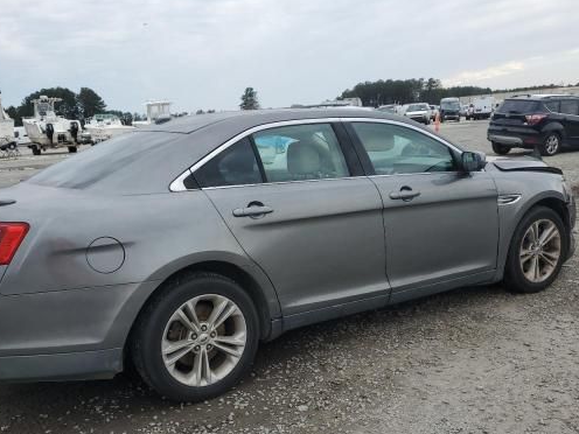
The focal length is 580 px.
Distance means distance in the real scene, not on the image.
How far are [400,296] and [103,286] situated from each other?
204 centimetres

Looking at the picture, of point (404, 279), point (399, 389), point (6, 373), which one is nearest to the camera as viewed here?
point (6, 373)

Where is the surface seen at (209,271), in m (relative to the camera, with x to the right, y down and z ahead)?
(-0.44, 0.30, 3.16)

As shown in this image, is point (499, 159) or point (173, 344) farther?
point (499, 159)

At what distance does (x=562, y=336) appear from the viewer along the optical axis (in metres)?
3.89

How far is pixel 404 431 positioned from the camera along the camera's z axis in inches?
112

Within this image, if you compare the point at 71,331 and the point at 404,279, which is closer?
the point at 71,331

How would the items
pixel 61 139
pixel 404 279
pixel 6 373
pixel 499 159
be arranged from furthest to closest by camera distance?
pixel 61 139, pixel 499 159, pixel 404 279, pixel 6 373

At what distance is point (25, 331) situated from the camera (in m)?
2.68

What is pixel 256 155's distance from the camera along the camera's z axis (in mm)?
3499

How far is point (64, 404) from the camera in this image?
3221 millimetres

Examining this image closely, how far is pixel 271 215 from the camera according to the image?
3.34 m

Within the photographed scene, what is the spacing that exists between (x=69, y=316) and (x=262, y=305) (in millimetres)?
1097

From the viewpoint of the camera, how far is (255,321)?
10.8ft

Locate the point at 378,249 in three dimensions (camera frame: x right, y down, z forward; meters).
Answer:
(0.58, 0.21, 3.79)

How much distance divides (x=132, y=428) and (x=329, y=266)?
1.48 metres

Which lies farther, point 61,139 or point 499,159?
point 61,139

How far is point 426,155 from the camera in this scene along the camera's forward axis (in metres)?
4.29

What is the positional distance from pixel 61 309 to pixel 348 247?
5.76 ft

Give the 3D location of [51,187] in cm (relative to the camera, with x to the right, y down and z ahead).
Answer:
(-136, -17, 326)

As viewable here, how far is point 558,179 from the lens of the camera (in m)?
4.91

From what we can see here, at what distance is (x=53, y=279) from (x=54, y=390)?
3.43 ft

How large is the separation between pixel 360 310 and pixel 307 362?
48 cm
